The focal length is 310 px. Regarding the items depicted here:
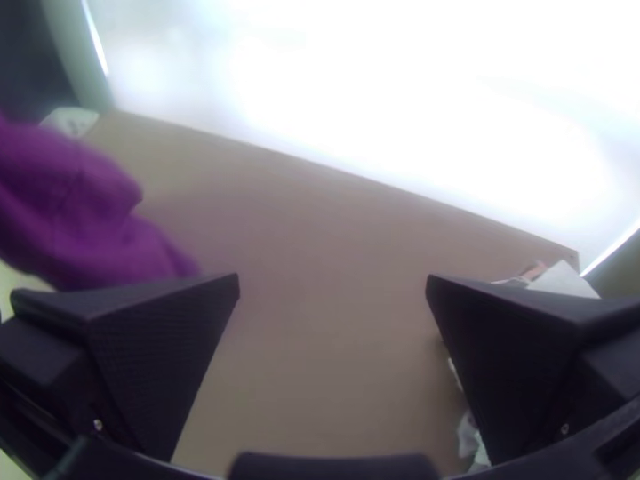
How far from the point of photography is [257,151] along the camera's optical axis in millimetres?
569

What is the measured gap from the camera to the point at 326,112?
71.8 centimetres

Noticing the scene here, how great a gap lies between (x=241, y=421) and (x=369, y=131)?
664mm

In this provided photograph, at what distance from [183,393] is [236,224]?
424 mm

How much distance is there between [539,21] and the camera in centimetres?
32.0

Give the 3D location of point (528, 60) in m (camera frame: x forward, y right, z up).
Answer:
(0.392, 0.386, 0.320)

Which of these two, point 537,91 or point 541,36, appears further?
point 537,91

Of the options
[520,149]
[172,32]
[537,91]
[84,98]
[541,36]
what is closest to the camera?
[541,36]

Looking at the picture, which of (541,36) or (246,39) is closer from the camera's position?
(541,36)

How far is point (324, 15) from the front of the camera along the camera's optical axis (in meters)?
0.51

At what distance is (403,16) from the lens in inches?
17.55

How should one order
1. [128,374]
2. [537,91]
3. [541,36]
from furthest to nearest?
[537,91] → [541,36] → [128,374]

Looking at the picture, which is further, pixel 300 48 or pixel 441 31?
pixel 300 48

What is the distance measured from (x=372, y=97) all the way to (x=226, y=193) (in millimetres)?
389

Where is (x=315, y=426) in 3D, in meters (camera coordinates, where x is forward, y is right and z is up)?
(0.327, -0.009, -0.231)

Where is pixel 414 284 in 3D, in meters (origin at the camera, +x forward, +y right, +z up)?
(0.425, 0.135, -0.066)

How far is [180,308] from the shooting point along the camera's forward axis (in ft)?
0.24

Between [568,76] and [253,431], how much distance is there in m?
0.77

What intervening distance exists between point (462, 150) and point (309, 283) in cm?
47.7

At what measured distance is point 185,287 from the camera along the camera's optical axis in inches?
3.00

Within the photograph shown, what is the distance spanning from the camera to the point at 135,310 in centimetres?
5.6

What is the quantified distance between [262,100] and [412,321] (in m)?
0.69

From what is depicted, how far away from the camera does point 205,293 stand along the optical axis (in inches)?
3.41
